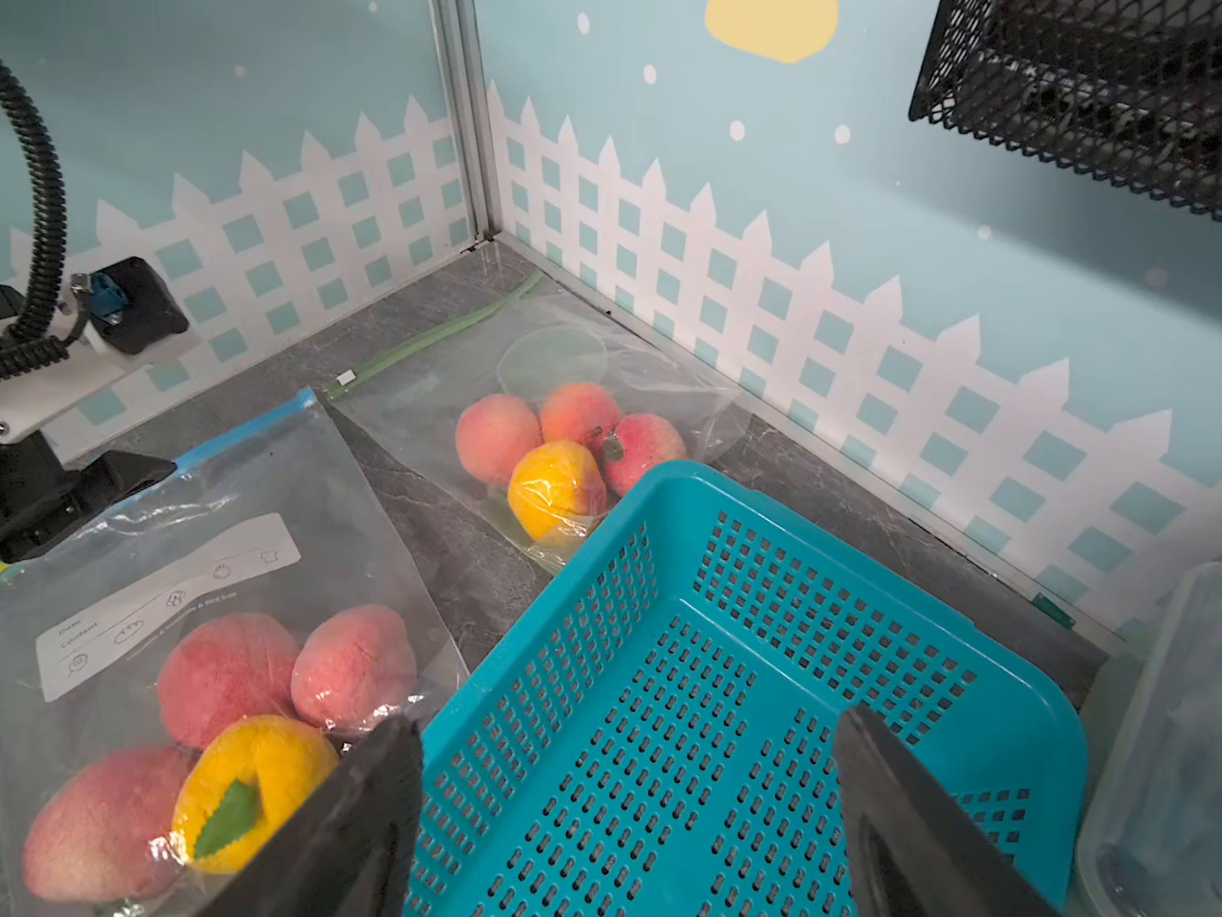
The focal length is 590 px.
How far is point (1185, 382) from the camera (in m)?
0.366
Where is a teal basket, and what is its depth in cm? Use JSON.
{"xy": [632, 814], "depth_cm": 35.9}
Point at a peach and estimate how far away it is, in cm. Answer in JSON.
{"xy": [228, 668], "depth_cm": 35.8}
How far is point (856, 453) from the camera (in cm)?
56.5
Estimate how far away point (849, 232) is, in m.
0.464
